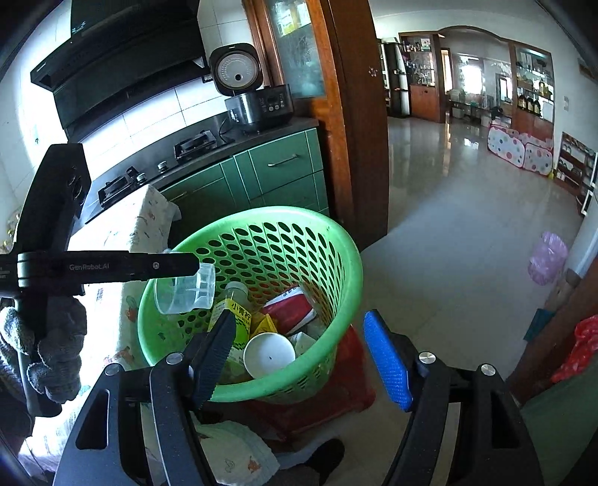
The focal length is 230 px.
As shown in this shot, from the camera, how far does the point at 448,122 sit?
3647 millimetres

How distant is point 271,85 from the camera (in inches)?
41.93

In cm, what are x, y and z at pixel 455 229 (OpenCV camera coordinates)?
(107.2, -17.2, 129.6)

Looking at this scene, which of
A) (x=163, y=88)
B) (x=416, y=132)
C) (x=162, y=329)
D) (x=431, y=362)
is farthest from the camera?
(x=416, y=132)

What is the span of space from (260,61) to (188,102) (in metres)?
0.466

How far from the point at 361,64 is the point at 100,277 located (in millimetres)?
1066

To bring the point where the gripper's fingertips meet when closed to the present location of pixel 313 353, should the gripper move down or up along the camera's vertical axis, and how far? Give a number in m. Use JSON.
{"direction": "down", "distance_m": 0.038}

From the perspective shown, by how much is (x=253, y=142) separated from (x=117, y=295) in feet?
2.520

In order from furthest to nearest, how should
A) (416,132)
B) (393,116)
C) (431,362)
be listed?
1. (393,116)
2. (416,132)
3. (431,362)

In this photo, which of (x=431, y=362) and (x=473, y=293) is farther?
(x=473, y=293)

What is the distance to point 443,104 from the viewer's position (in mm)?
3341

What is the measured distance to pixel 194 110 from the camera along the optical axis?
1.016 m

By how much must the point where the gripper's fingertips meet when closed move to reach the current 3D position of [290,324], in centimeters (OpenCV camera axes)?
(-1.2, 6.9, 20.5)

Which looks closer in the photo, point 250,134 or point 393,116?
point 250,134

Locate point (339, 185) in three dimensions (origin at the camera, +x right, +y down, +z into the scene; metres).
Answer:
(0.203, -0.334, 1.069)

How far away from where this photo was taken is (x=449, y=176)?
6.053 ft

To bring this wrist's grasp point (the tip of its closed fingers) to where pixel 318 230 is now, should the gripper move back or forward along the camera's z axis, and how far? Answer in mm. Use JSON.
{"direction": "forward", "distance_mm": 166}

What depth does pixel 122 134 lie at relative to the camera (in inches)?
34.00

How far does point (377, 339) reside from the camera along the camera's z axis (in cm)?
9.7

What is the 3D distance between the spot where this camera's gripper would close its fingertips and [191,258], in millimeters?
101

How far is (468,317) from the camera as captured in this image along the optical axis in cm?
84.7

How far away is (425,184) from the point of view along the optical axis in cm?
178.3

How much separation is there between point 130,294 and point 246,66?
1.179 meters

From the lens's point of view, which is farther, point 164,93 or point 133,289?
point 164,93

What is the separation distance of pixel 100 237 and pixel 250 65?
1.054 meters

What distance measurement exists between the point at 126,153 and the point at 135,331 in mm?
1251

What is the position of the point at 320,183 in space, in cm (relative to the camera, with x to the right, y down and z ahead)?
(11.0, -34.4, 107.3)
